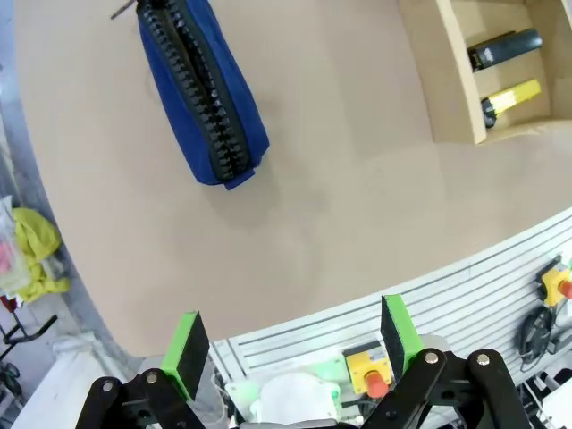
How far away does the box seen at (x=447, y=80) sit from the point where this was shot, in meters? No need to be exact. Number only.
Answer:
0.29
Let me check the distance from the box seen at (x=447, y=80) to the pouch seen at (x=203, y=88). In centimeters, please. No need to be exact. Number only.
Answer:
24
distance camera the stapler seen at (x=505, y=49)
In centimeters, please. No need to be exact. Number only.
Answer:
30
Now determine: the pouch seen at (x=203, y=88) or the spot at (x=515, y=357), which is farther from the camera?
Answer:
spot at (x=515, y=357)
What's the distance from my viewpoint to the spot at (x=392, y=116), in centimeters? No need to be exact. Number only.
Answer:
35
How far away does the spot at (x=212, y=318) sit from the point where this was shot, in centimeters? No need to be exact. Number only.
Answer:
39
